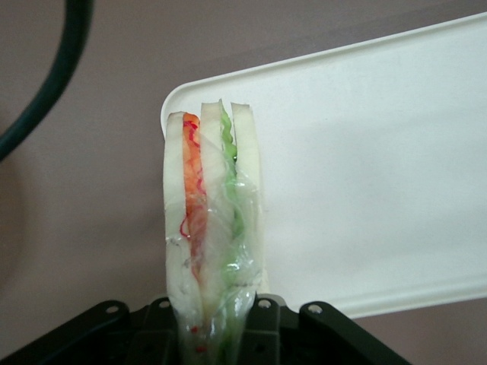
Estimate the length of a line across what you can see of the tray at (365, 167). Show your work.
Physical size ≈ 27.8 cm
Opposite edges: (320, 52), (382, 313)
Size in the image = sqrt((382 - 320)^2 + (313 - 52)^2) = 268 px
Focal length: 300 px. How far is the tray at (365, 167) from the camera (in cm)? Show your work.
Depth = focal length * physical size / size in the image = 300 * 27.8 / 268 = 31.1 cm
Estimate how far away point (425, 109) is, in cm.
28.1
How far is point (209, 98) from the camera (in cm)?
28.8
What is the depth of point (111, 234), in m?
0.32
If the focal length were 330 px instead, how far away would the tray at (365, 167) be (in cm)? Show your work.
Depth = focal length * physical size / size in the image = 330 * 27.8 / 268 = 34.2 cm
